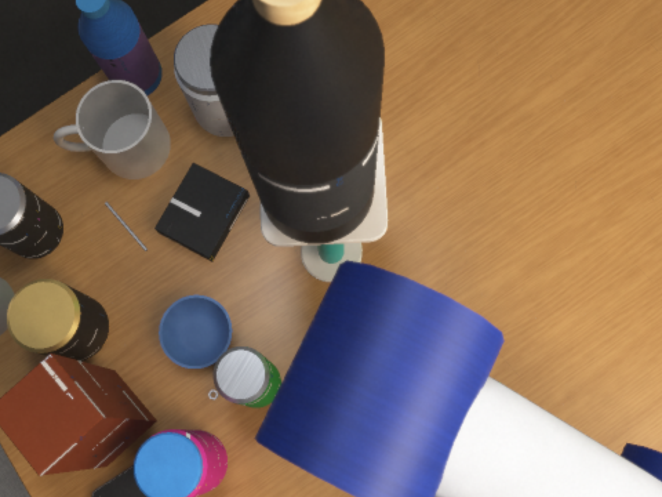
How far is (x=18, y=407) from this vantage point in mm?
707

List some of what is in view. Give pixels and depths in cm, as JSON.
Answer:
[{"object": "bottle", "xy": [116, 39], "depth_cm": 85.1}, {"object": "box", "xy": [202, 211], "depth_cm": 92.2}]

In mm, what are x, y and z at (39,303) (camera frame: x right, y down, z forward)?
(-287, 54, 819)

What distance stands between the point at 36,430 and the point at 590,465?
45.7 cm

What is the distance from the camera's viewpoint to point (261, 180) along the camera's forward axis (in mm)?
512

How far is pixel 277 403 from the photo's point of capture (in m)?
0.421

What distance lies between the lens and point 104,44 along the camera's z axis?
2.793 feet

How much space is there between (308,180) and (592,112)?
58.2 cm

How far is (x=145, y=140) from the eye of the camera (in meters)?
0.879

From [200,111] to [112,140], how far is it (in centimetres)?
13.6

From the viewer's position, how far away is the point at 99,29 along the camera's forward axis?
2.745 feet

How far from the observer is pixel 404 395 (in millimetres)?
396

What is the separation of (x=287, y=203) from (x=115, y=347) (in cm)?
45.7

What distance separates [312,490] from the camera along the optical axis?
0.880m

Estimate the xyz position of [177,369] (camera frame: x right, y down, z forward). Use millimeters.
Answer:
(-167, 131, 911)
